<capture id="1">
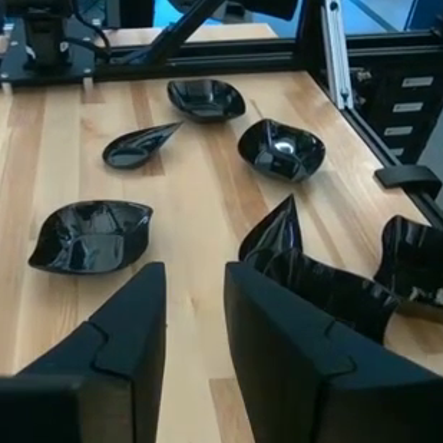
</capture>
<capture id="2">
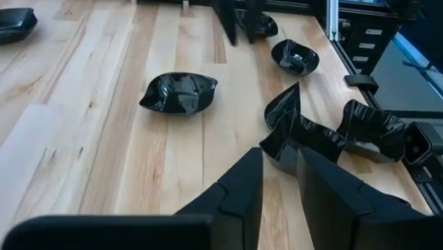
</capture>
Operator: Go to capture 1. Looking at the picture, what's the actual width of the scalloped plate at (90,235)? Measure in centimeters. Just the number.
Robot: 9
